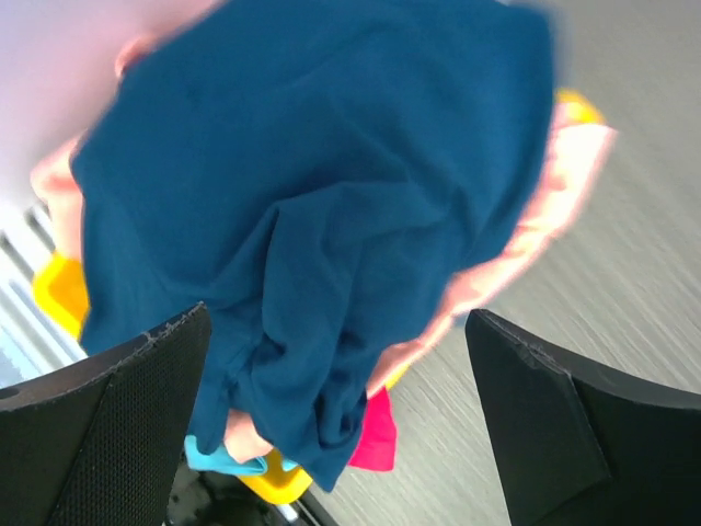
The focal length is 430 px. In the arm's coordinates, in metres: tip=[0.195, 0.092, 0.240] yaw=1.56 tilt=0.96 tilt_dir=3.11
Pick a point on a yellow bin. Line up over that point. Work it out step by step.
Yellow bin: pixel (56, 290)
Where the gripper would land: (339, 313)
Offset right in the image ≈ -0.207 m
Offset up in the image ≈ 0.015 m
Image right, in the arm's axes = (cos(yaw), sin(yaw)) = (cos(1.56), sin(1.56)) = (0.011, 1.000)
Image up, in the arm's axes = (-sin(yaw), cos(yaw)) = (-1.000, 0.011)
Move = offset right × image right + offset up × image up = -0.207 × (0.011, 1.000) + 0.015 × (-1.000, 0.011) = (-0.017, -0.207) m
Target = tip + move = (0.195, 0.092) + (-0.017, -0.207) = (0.178, -0.115) m
Distance to move = √((-0.017)² + (-0.207)²) = 0.208 m
Already lined up (within 0.02 m)? 0.208 ≥ 0.02, so no
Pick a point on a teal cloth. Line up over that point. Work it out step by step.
Teal cloth: pixel (214, 455)
Where the gripper would land: (339, 313)
Offset right in the image ≈ -0.087 m
Offset up in the image ≈ -0.100 m
Image right, in the arm's axes = (cos(yaw), sin(yaw)) = (cos(1.56), sin(1.56)) = (0.011, 1.000)
Image up, in the arm's axes = (-sin(yaw), cos(yaw)) = (-1.000, 0.011)
Move = offset right × image right + offset up × image up = -0.087 × (0.011, 1.000) + (-0.100) × (-1.000, 0.011) = (0.099, -0.088) m
Target = tip + move = (0.195, 0.092) + (0.099, -0.088) = (0.294, 0.004) m
Distance to move = √(0.099² + (-0.088)²) = 0.132 m
Already lined up (within 0.02 m)? 0.132 ≥ 0.02, so no
